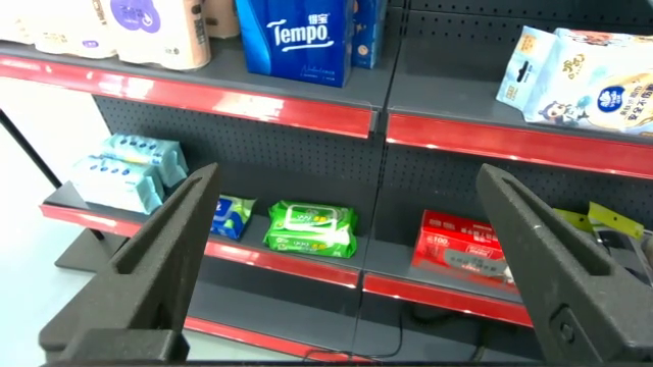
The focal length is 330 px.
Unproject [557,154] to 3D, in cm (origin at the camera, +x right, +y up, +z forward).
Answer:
(30.1, 4.1, 43.2)

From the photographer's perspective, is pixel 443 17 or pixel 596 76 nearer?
pixel 596 76

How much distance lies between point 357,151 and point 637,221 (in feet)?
2.267

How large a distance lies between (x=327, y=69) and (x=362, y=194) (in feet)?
1.456

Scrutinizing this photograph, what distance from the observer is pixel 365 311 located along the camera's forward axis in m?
1.003

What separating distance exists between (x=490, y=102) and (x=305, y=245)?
44.1 cm

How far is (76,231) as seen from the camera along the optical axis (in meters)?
1.330

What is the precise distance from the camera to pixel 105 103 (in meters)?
0.930

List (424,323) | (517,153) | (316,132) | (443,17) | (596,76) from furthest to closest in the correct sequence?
(424,323) > (316,132) > (443,17) > (517,153) > (596,76)

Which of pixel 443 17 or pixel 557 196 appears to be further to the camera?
pixel 557 196

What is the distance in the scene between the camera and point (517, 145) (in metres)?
0.437

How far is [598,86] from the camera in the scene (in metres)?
0.388

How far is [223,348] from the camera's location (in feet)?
3.304

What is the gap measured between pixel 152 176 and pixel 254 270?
1.465 feet

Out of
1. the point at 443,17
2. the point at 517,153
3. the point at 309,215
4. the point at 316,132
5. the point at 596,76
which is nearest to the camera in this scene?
the point at 596,76

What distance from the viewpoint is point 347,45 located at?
0.470 metres

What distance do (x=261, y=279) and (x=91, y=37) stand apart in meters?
0.770

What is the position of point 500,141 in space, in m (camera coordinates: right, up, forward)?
(0.230, 0.059, 0.439)

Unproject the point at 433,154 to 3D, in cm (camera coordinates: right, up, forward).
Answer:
(26.1, 7.7, 81.2)

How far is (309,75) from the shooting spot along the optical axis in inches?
19.60

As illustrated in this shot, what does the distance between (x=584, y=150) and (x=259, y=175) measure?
70.4 centimetres

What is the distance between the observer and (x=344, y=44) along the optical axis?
1.492 ft

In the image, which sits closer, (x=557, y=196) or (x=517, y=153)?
(x=517, y=153)
